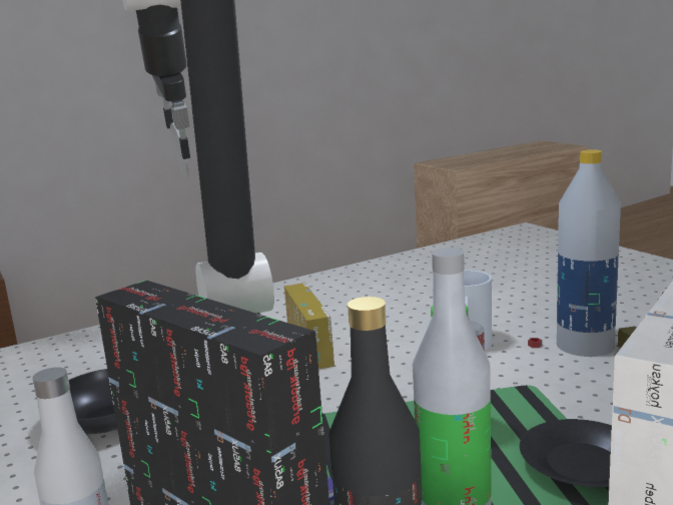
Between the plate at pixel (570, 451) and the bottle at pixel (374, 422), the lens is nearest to the bottle.
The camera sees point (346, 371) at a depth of 116.6 cm.
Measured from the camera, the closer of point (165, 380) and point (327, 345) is point (165, 380).
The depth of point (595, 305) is 113.5 cm.
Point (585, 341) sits 115.4 cm from the camera.
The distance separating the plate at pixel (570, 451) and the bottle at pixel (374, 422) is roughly 41.5 cm.
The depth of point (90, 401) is 109.9 cm.
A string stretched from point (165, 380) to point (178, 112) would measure 66.2 cm.
